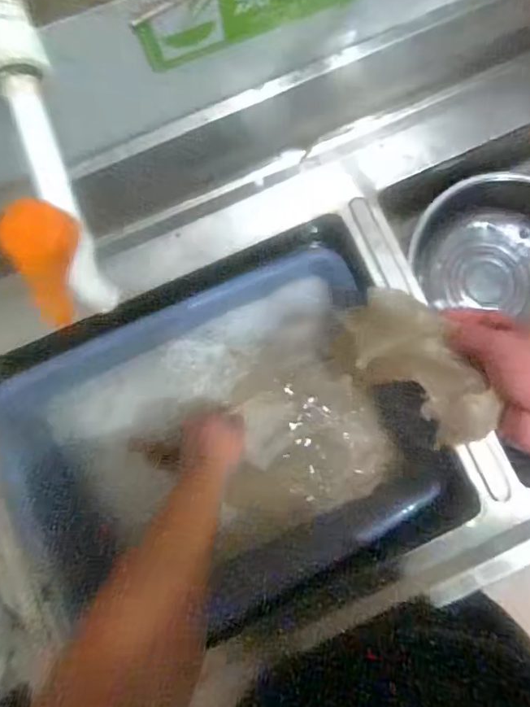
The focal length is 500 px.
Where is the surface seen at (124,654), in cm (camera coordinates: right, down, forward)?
(-16.2, 34.5, 64.1)

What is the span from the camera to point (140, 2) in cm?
32.3

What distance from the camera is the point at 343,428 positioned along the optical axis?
0.743 metres

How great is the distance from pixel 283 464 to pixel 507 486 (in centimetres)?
29.7

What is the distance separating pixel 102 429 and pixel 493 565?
20.10 inches

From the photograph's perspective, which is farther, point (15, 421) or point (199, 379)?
point (199, 379)

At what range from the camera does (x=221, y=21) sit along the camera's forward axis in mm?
366

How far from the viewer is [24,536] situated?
2.063ft

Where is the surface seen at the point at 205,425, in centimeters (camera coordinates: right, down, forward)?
(-8.5, 10.0, 74.8)

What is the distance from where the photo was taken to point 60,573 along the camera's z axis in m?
0.643

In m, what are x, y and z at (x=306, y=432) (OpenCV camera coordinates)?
(0.062, 0.112, 0.751)

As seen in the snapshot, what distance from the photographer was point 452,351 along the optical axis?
16.33 inches

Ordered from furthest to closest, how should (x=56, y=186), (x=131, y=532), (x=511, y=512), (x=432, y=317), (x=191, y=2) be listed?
(x=131, y=532) → (x=511, y=512) → (x=432, y=317) → (x=191, y=2) → (x=56, y=186)

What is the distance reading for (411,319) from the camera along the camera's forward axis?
1.594 ft

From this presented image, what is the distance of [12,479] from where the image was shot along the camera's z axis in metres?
0.635

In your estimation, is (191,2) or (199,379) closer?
(191,2)

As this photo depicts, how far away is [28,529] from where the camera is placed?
0.633 m

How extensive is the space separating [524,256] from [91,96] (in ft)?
2.283

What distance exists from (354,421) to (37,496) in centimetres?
42.6

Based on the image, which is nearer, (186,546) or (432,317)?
(432,317)

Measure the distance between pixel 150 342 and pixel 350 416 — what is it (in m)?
0.308

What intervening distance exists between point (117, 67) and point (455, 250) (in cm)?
62.4

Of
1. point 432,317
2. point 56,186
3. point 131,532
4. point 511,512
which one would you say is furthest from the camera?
point 131,532
